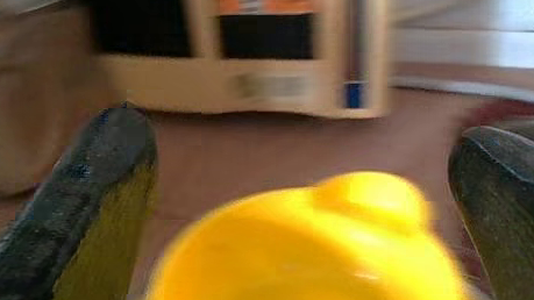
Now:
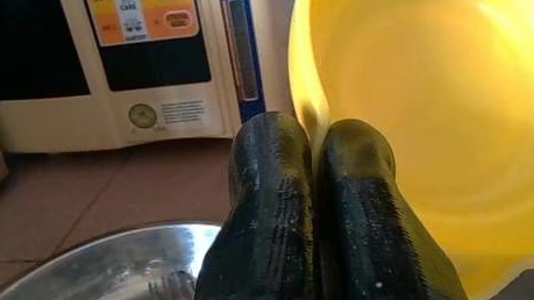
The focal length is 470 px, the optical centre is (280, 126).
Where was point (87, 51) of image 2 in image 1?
[199, 18]
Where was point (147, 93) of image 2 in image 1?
[252, 65]
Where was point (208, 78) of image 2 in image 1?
[317, 57]
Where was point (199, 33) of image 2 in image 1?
[317, 11]
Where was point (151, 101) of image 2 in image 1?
[255, 73]
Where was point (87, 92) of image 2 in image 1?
[195, 56]
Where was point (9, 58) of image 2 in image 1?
[127, 15]
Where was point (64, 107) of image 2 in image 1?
[172, 68]
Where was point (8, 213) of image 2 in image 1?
hidden
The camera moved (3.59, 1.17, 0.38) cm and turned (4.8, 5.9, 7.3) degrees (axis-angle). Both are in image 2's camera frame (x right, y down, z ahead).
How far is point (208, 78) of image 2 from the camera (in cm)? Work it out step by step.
Same point in image 1: (317, 57)
Lens distortion: small
With the camera's turn undone = (317, 57) rotated by (-4.8, -5.9, -7.3) degrees = (262, 96)
Parallax in x = 262 − 208 = 54 px
Pixels from centre = 262 − 280 = -18 px
Depth = (focal length × move right − pixels from centre × move ahead) / parallax = (470 × 3.59 − (-18) × 0.38) / 54 = (1687.3 − (-6.84)) / 54 = 1694.14 / 54 = 31.4 cm
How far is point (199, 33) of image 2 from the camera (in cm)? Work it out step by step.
Same point in image 1: (317, 11)
Lens distortion: small
With the camera's turn undone = (317, 11) rotated by (-4.8, -5.9, -7.3) degrees = (256, 51)
Parallax in x = 256 − 199 = 57 px
Pixels from centre = 256 − 280 = -24 px
Depth = (focal length × move right − pixels from centre × move ahead) / parallax = (470 × 3.59 − (-24) × 0.38) / 57 = (1687.3 − (-9.12)) / 57 = 1696.42 / 57 = 29.8 cm
